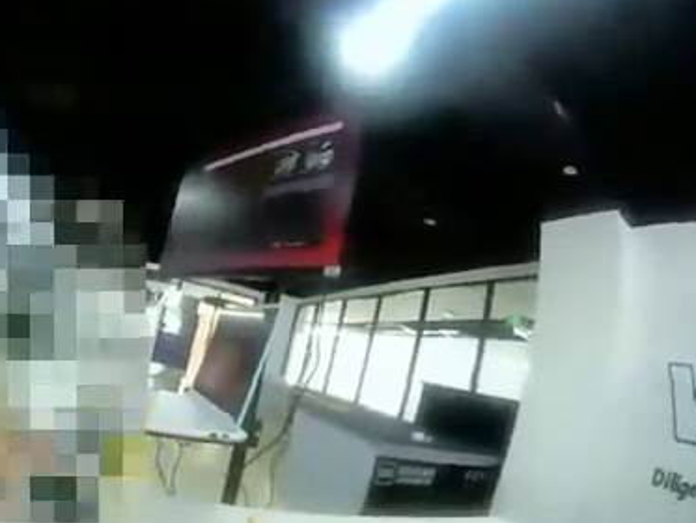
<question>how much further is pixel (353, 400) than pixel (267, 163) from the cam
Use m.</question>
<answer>3.96</answer>
